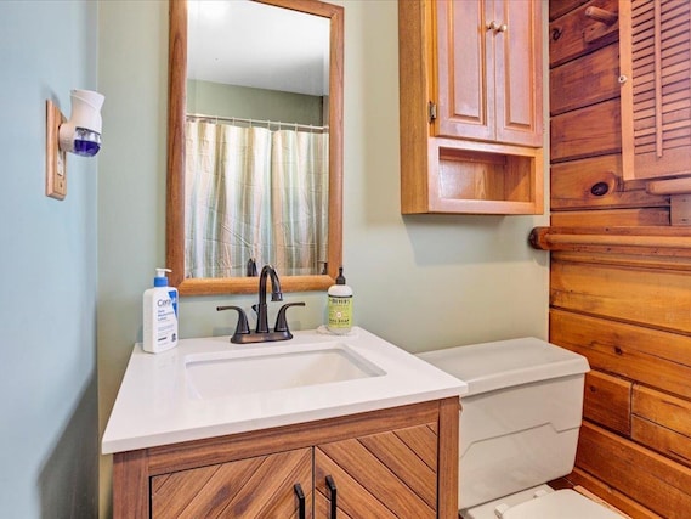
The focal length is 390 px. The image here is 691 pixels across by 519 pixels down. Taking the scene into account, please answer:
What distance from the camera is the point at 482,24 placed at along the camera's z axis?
1.27 meters

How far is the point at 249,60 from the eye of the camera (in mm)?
1156

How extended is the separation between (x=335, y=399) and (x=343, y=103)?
37.0 inches

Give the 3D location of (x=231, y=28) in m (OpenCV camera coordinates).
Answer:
(-0.34, -0.68, 1.14)

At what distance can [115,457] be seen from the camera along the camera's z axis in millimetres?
588

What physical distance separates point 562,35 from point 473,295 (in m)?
1.07

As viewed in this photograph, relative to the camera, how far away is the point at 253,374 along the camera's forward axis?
1012 mm

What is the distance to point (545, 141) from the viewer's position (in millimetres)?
1619

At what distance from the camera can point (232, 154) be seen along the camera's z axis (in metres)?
1.14

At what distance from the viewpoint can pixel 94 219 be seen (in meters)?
1.00

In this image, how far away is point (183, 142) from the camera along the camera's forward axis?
109cm

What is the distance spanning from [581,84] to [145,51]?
1488 mm

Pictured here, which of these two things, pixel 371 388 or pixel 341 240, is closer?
pixel 371 388

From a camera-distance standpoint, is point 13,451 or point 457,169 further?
point 457,169

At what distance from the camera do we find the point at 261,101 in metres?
1.18

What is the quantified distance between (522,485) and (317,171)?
3.79 feet

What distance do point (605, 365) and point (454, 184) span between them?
83 cm

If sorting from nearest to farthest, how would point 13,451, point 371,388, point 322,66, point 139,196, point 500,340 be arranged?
point 13,451, point 371,388, point 139,196, point 322,66, point 500,340

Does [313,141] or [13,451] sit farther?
[313,141]

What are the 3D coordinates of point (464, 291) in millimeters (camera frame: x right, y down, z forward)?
(444, 118, 1487)

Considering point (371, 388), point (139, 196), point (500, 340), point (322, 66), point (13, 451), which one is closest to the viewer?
point (13, 451)

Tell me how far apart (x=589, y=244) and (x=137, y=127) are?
151cm

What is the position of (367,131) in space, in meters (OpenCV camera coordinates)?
(0.07, -0.43, 1.32)
